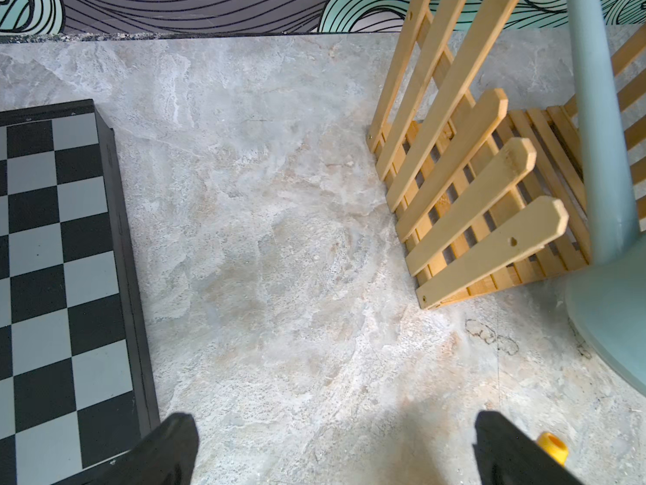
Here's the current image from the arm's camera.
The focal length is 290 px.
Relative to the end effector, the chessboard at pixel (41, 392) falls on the left.
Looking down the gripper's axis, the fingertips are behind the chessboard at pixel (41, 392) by 3.1 inches.
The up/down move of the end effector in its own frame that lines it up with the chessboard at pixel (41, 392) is 3.1 inches down.
